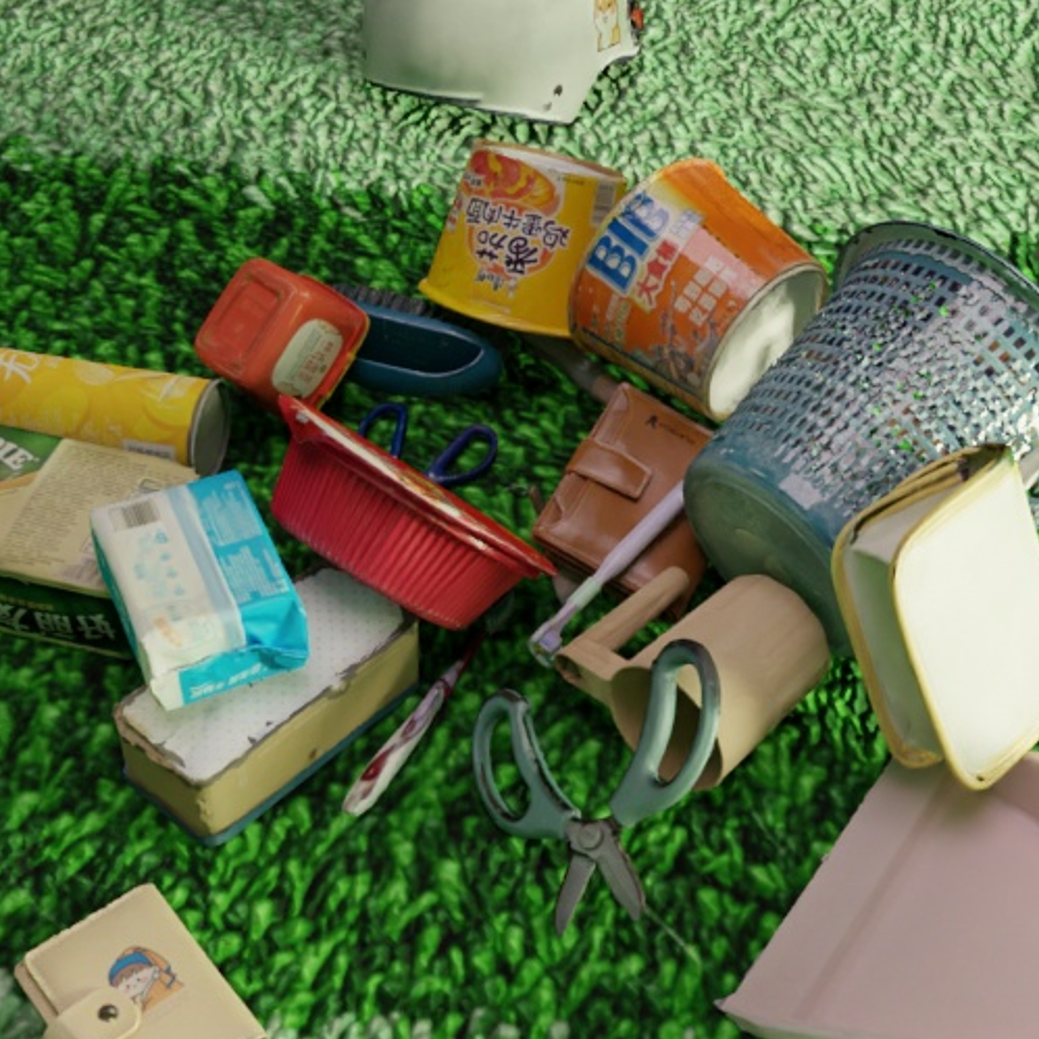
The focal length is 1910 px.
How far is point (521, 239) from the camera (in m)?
1.244
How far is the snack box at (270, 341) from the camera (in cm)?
124.0
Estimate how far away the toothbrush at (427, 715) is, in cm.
110.4
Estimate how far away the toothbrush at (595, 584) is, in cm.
114.4
